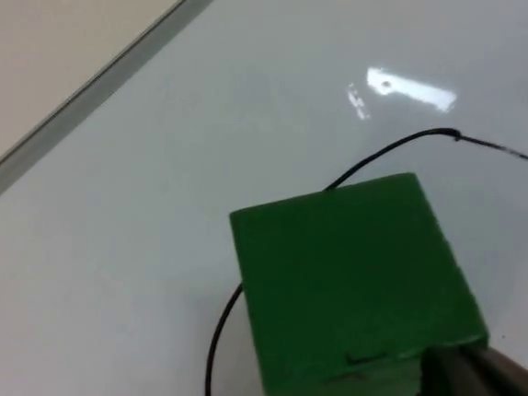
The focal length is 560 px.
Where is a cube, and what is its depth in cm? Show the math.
Position in the image: (353, 286)
Edges: (251, 330), (466, 281)
Size in pixels = √((466 - 251)² + (330 - 281)²) = 221 px
Real size ≈ 5.0 cm
Distance from the camera = focal length · real size / size in pixels = 560 · 5.0 / 221 = 12.7 cm
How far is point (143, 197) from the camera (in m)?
0.229
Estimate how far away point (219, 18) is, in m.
0.292
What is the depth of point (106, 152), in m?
0.248
